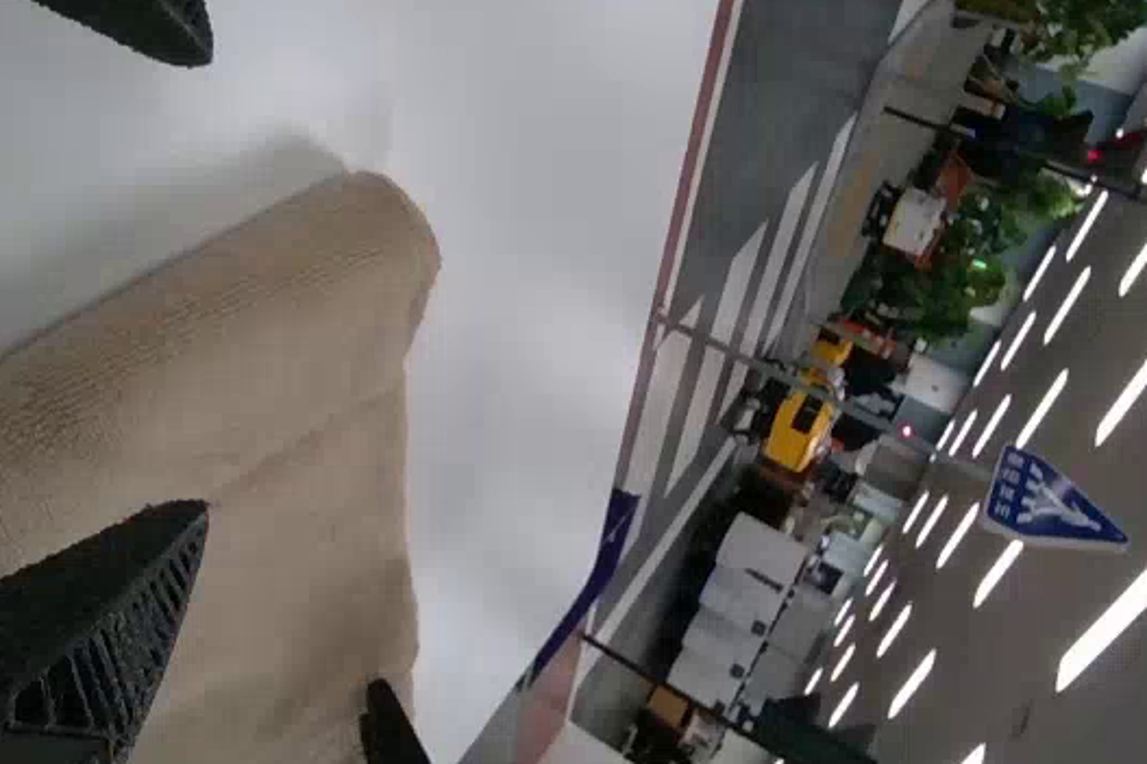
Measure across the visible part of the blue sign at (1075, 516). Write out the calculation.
Actual size ≈ 50.9 cm
Edges: (992, 483), (1126, 536)
Apparent size = √((1126 − 992)² + (536 − 483)²) = 144 px
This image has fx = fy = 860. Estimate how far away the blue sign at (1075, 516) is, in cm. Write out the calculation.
Depth = focal length × actual size ÷ apparent size = 860 × 50.9 ÷ 144 = 304.0 cm
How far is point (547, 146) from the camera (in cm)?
46.9
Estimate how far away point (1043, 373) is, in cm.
797.5
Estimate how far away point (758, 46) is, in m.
3.618
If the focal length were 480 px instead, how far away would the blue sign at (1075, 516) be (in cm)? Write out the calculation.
Depth = focal length × actual size ÷ apparent size = 480 × 50.9 ÷ 144 = 169.7 cm
